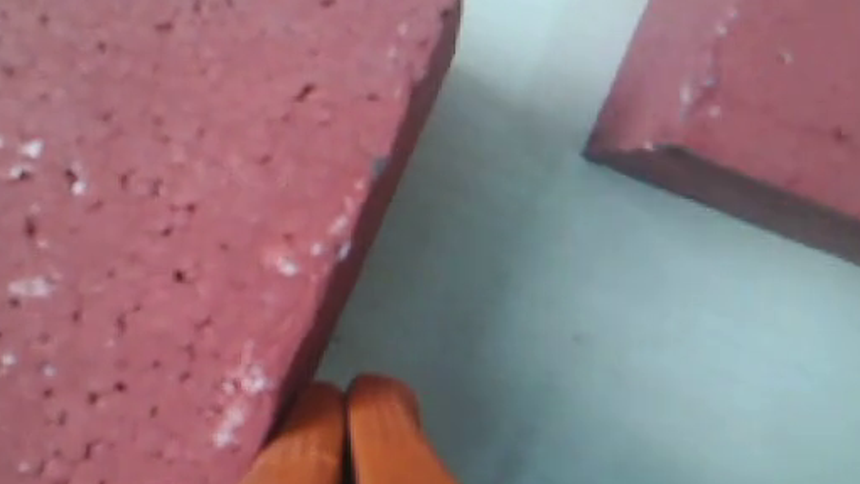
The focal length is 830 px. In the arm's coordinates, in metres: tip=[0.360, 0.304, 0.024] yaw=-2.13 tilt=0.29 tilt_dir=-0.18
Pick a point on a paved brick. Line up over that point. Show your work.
Paved brick: at (778, 54)
Spot straight below the gripper: (368, 370)
Gap right in the picture ~ 0.053 m
Gap up in the picture ~ 0.055 m
Picture right, in the arm's axes = (cos(yaw), sin(yaw)) = (cos(-2.13), sin(-2.13)) = (-0.531, -0.848)
Picture up, in the arm's axes = (-sin(yaw), cos(yaw)) = (0.848, -0.531)
Move = gap right * picture right + gap up * picture up = 0.053 * (-0.531, -0.848) + 0.055 * (0.848, -0.531) = (0.018, -0.074) m
New position = tip + move = (0.360, 0.304) + (0.018, -0.074) = (0.378, 0.230) m
Distance to move = sqrt(0.018**2 + (-0.074)**2) = 0.076 m
Lined up before moving (within 0.02 m)? 0.076 >= 0.02, so no
